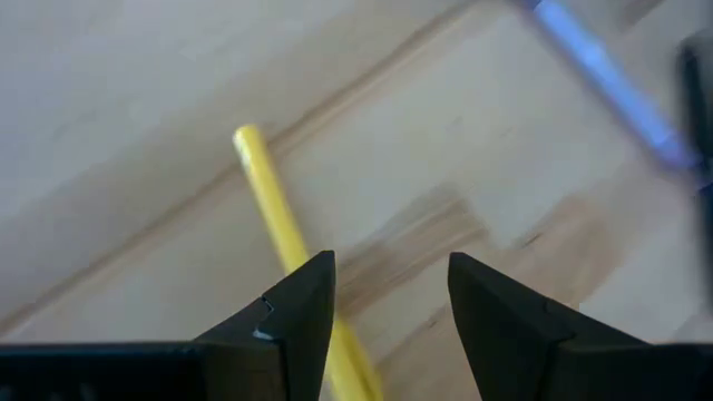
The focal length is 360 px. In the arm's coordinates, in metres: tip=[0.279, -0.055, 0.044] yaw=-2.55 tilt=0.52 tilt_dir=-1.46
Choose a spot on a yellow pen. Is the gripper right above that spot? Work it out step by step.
Yellow pen: at (279, 217)
Going straight down, the gripper lands at: (358, 260)
Gap right in the image: about -0.032 m
Gap up in the image: about 0.017 m
Image right, in the arm's axes = (cos(yaw), sin(yaw)) = (cos(-2.55), sin(-2.55)) = (-0.830, -0.558)
Image up, in the arm's axes = (-sin(yaw), cos(yaw)) = (0.558, -0.830)
Move = gap right * image right + gap up * image up = -0.032 * (-0.830, -0.558) + 0.017 * (0.558, -0.830) = (0.036, 0.004) m
Target = tip + move = (0.279, -0.055) + (0.036, 0.004) = (0.315, -0.051) m
Distance to move = sqrt(0.036^2 + 0.004^2) = 0.036 m
Lined up (within 0.02 m)? 0.036 >= 0.02, so no
